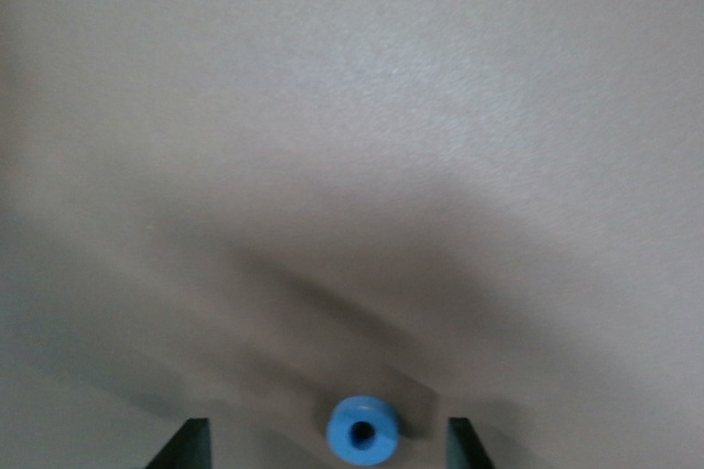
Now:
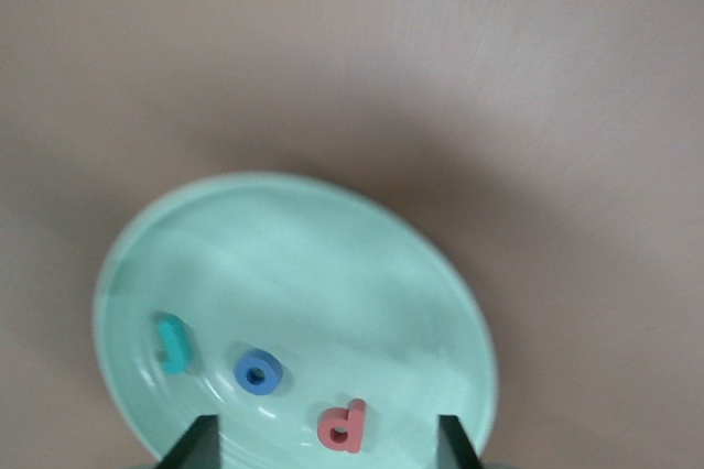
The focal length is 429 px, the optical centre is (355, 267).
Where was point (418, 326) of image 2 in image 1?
out of view
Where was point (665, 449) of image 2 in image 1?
[212, 118]
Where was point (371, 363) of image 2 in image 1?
out of view
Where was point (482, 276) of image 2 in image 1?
out of view
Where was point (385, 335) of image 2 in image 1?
out of view
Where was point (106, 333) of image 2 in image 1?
out of view
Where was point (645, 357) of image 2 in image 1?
out of view
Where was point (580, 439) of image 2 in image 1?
[97, 119]
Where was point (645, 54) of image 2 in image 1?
out of view
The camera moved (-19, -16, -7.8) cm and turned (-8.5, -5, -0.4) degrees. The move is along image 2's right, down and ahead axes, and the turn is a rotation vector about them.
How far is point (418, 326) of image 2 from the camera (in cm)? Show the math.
Same point in image 1: out of view, so can't triangulate
Estimated depth: about 20.6 cm
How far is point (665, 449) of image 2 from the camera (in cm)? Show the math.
Same point in image 1: (212, 118)
Lens distortion: small
Without the rotation = (212, 118) rotated by (8.5, 5, 0.4) degrees = (246, 46)
Disparity in x = 246 - 665 = -419 px
Pixels from centre = 246 - 355 = -109 px
Depth = (focal length * move right - pixels from centre * move ahead) / disparity = (429 * (-19) - (-109) * (-7.8)) / (-419) = (-8151 - 850.2) / (-419) = -9001.2 / (-419) = 21.5 cm
